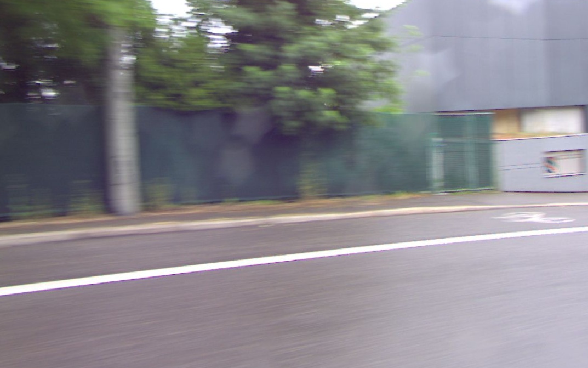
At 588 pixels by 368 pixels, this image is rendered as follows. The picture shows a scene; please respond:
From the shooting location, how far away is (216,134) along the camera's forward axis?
32.7ft

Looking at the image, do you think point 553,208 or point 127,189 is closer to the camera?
point 127,189

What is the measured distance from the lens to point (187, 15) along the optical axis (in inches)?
461

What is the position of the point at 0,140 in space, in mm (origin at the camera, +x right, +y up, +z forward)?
(-4634, 654, 8177)

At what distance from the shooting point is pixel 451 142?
501 inches

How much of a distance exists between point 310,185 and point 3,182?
5.66 metres

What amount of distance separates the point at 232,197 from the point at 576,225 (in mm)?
5857

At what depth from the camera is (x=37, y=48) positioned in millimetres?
12773

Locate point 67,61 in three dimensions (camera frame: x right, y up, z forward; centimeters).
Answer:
(-530, 274, 1210)

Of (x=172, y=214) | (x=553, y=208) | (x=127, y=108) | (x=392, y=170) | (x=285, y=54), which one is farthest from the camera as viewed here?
(x=392, y=170)

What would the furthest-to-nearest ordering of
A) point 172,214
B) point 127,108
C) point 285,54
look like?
point 285,54, point 127,108, point 172,214

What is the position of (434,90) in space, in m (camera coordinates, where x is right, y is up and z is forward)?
(4.06, 2.63, 15.92)

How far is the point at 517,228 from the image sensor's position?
8.53 metres

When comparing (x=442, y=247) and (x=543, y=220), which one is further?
(x=543, y=220)

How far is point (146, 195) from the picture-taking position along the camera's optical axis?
30.1ft

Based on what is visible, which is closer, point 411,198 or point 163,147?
point 163,147

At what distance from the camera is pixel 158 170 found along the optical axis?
9451 mm

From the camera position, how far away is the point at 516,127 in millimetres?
16167

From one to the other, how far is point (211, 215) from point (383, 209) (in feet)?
10.7

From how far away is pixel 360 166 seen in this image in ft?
38.3

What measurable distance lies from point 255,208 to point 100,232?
8.99ft

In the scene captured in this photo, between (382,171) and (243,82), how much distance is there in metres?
3.79

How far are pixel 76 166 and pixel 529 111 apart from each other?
15.2m
